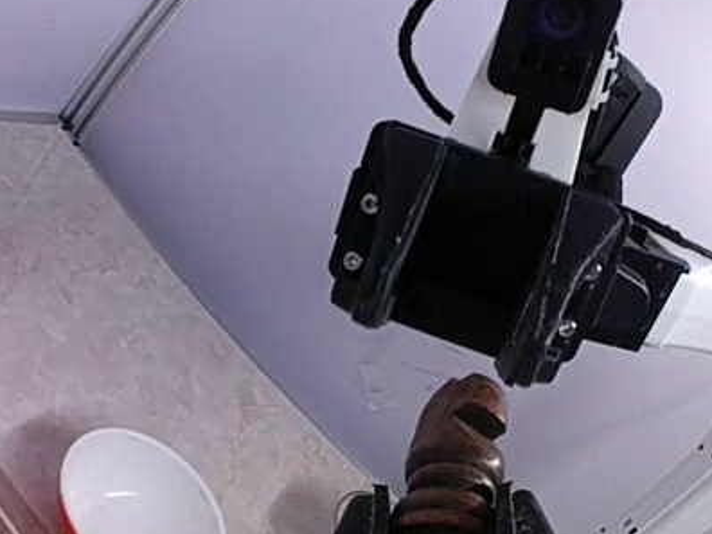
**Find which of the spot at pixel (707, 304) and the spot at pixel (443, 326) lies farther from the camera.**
the spot at pixel (707, 304)

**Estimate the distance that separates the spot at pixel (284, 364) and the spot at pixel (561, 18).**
0.652 m

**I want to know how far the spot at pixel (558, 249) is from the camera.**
0.203 m

